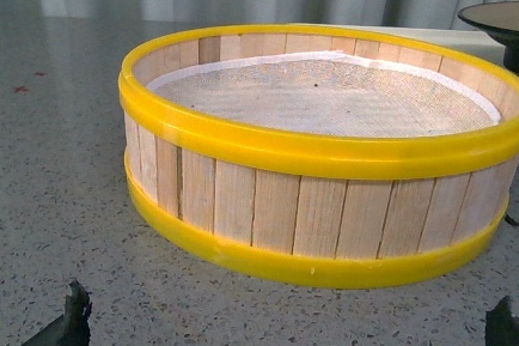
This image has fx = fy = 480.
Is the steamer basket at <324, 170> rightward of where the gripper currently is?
yep

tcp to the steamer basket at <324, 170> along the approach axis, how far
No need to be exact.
The steamer basket at <324, 170>: 8 cm.

